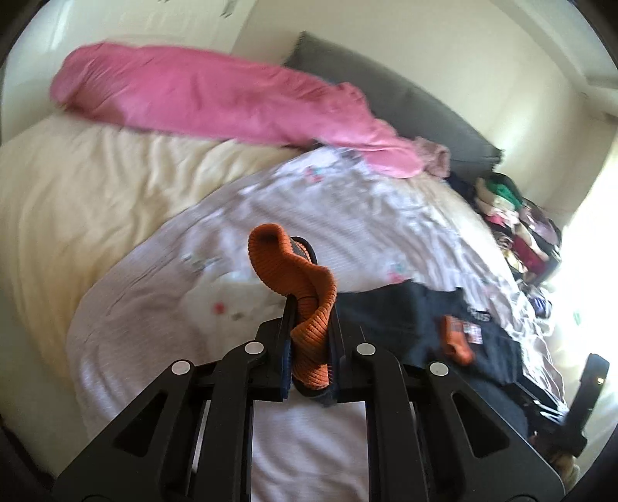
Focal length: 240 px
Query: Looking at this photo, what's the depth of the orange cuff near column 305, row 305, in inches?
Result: Close to 4 in.
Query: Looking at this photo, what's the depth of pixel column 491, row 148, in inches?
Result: Close to 64 in.
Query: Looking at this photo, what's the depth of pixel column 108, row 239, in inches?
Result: Close to 8 in.
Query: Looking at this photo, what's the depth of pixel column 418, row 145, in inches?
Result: Close to 60 in.
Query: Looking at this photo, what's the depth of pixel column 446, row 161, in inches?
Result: Close to 61 in.
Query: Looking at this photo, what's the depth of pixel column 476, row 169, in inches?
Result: Close to 68 in.
